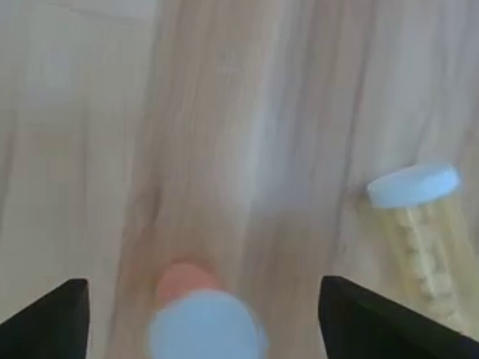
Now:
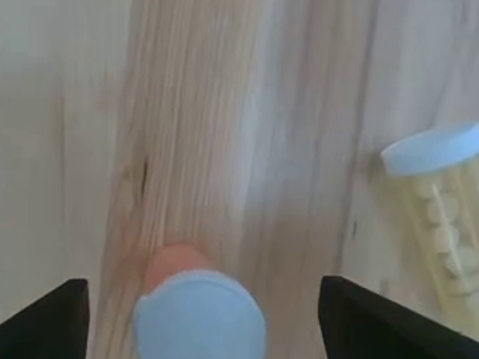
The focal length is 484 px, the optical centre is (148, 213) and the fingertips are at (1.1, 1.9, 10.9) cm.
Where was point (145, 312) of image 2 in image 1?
[162, 324]
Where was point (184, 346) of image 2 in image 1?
[193, 353]
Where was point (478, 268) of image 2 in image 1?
[450, 292]
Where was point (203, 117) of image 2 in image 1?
[211, 150]
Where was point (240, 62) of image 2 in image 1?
[245, 103]
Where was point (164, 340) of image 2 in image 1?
[177, 347]
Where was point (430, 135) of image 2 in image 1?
[410, 173]
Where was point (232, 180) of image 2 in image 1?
[236, 206]
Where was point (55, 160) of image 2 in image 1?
[78, 184]
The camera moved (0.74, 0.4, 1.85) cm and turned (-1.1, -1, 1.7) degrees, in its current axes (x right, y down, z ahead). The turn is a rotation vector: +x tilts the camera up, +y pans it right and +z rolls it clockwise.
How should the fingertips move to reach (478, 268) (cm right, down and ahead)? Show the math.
Same point in image 1: (450, 292)
Lens distortion: small
With the camera's turn undone = (450, 292) rotated by (1.1, 1, -1.7) degrees = (463, 274)
Shift in x = 463 - 478 = -15 px
Pixels from centre = 463 - 148 = 315 px
Depth = (focal length * move right - pixels from centre * move ahead) / shift = (484 * 0.74 - 315 * 1.85) / (-15) = (358.16 - 582.75) / (-15) = -224.59 / (-15) = 15.0 cm
Right of the camera = (x - centre x) * depth / focal length = (478 - 148) * 15.0 / 484 = 10.2 cm
Down from the camera = (y - centre y) * depth / focal length = (268 - 213) * 15.0 / 484 = 1.7 cm
From the fingertips = (right, down, depth) - fingertips = (10.2, 1.7, 15.0) - (1.1, 1.9, 10.9) = (9.1, -0.2, 4.1) cm
Is that point where the fingertips would close? no
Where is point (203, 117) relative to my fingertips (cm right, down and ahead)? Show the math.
Same point in image 1: (211, 150)
Lens distortion: small
With the camera's turn undone = (211, 150) rotated by (1.1, 1, -1.7) degrees = (218, 138)
Shift in y = 138 - 117 = 21 px
Pixels from centre = 138 - 213 = -75 px
Depth = (focal length * move down - pixels from centre * move ahead) / shift = (484 * 0.4 - (-75) * 1.85) / 21 = (193.6 - (-138.75)) / 21 = 332.35 / 21 = 15.8 cm
Right of the camera = (x - centre x) * depth / focal length = (203 - 148) * 15.8 / 484 = 1.8 cm
Down from the camera = (y - centre y) * depth / focal length = (117 - 213) * 15.8 / 484 = -3.1 cm
From the fingertips = (right, down, depth) - fingertips = (1.8, -3.1, 15.8) - (1.1, 1.9, 10.9) = (0.7, -5.0, 4.9) cm
Is that point where the fingertips would close? no
